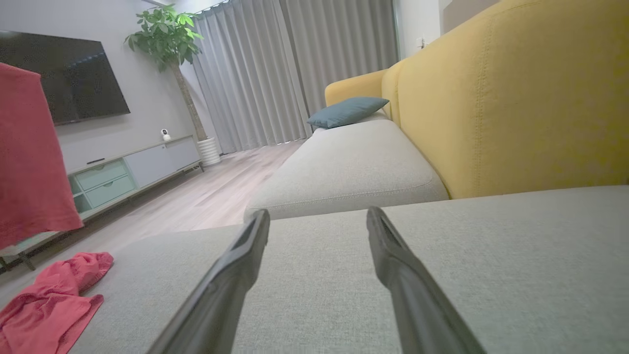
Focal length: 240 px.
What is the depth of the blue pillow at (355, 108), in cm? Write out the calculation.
Actual size ≈ 51.3 cm
Endpoints: (314, 125), (383, 98)
Size in pixels = √((383 − 314)² + (125 − 98)²) = 74 px
Distance from the camera = focal length × actual size / size in pixels = 240 × 51.3 / 74 = 166.4 cm
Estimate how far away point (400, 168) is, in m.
0.644
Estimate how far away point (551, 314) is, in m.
0.183
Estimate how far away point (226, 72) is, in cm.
367.3
